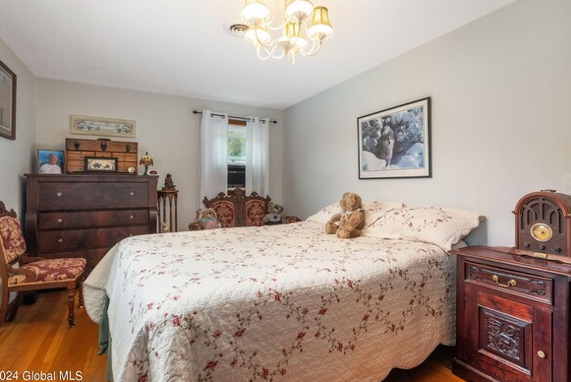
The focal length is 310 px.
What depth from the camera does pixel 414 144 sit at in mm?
2716

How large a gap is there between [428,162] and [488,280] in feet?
3.75

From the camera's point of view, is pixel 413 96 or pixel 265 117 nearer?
pixel 413 96

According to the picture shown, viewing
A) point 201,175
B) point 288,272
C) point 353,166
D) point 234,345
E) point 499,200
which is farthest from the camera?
point 201,175

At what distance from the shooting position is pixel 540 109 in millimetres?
1880

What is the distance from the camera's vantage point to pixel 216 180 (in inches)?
174

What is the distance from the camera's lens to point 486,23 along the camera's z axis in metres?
2.15

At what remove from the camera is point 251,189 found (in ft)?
15.1

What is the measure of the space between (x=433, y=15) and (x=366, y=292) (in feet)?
6.47

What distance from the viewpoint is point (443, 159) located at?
249 centimetres

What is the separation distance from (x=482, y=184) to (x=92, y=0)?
2.95 m

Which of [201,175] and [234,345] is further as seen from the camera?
[201,175]

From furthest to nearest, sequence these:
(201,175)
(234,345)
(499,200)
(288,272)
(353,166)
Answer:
(201,175) > (353,166) > (499,200) > (288,272) > (234,345)

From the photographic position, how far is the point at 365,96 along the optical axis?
10.7 feet

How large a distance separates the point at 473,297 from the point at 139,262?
1.92 metres

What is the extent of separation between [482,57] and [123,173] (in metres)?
3.68

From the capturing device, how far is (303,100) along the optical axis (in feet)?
14.4

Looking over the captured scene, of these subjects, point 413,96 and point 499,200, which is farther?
point 413,96

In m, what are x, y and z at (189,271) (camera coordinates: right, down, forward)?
(-0.46, 0.38, 1.52)

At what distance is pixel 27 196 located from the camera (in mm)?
3163

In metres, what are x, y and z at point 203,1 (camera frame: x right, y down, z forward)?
(-0.54, -1.25, 2.05)

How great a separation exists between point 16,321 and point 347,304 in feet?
9.59

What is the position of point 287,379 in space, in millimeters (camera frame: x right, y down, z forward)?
(11, 811, 1358)
